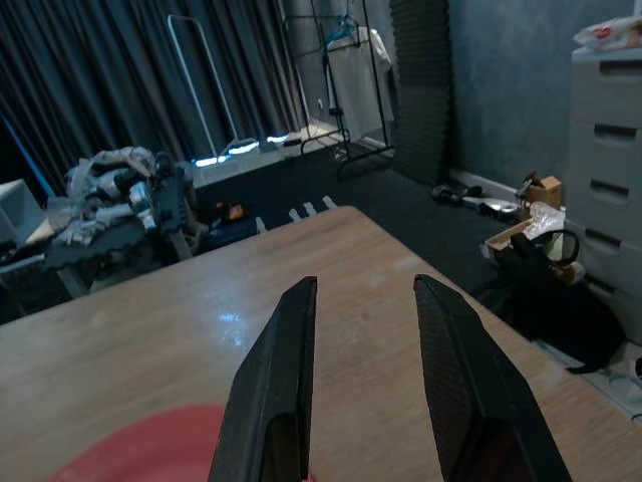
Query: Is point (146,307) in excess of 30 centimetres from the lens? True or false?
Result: True
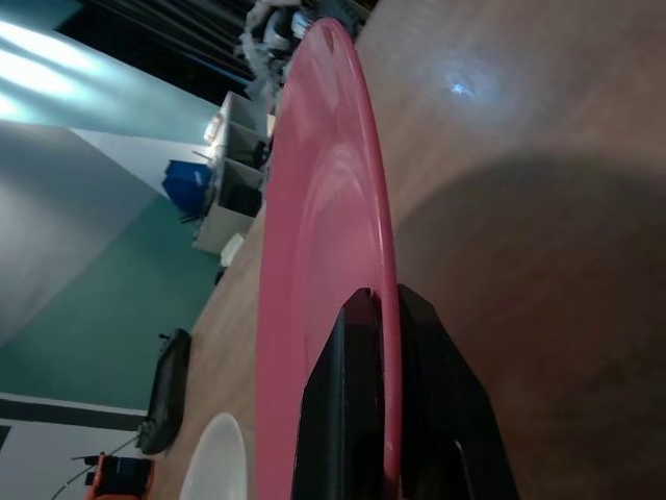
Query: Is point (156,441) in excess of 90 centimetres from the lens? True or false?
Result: False
